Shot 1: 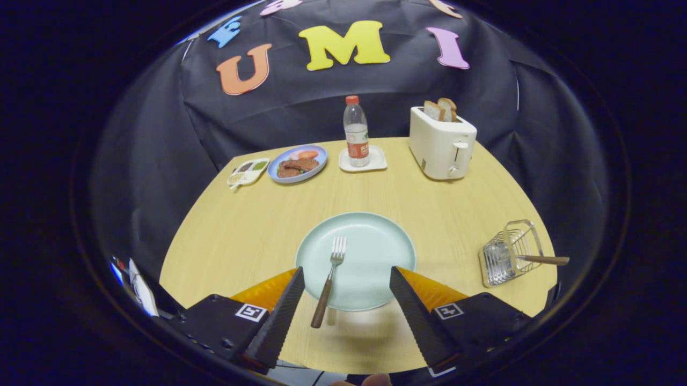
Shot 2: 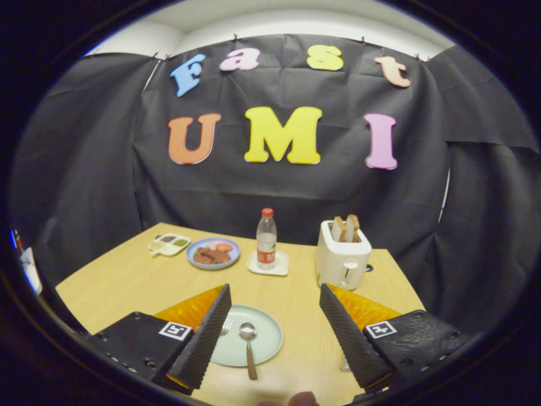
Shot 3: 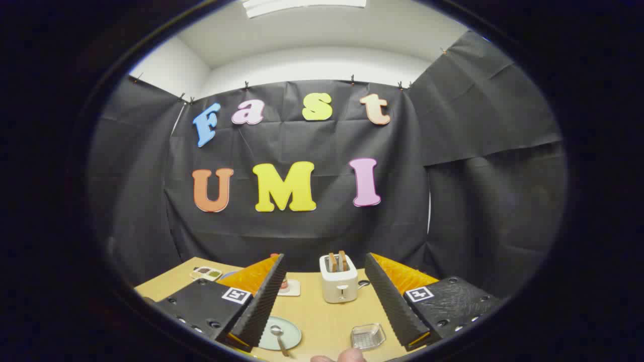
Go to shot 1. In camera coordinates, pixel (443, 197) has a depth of 372 mm.
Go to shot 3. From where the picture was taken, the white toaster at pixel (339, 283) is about 414 mm away.
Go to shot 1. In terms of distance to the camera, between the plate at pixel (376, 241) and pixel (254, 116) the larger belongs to pixel (254, 116).
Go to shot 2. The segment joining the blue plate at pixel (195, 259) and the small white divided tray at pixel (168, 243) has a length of 183 mm.
